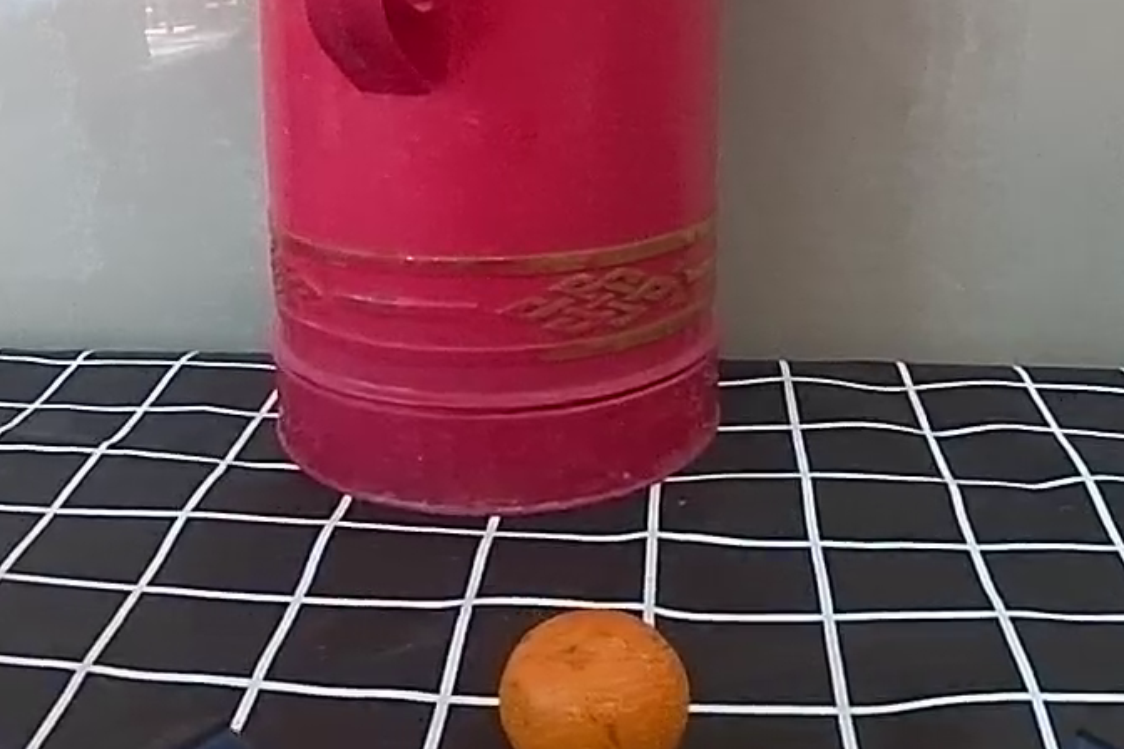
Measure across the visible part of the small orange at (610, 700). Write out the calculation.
True span ~ 3.7 cm
Endpoints: (499, 700), (688, 700)
Span in the image = 688 - 499 = 189 px
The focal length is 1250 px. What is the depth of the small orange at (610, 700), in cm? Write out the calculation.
Depth = focal length * true span / span in the image = 1250 * 3.7 / 189 = 24.5 cm
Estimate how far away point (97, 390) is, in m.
0.43
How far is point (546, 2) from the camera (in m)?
0.30
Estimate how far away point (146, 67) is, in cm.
44.6
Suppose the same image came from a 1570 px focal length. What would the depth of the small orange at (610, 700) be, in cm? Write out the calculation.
Depth = focal length * true span / span in the image = 1570 * 3.7 / 189 = 30.7 cm
